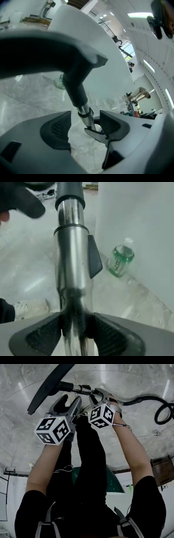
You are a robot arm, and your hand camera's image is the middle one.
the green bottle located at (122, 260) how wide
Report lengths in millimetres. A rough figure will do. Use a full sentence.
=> From the image, the width of the green bottle located at (122, 260) is estimated at 90 mm.
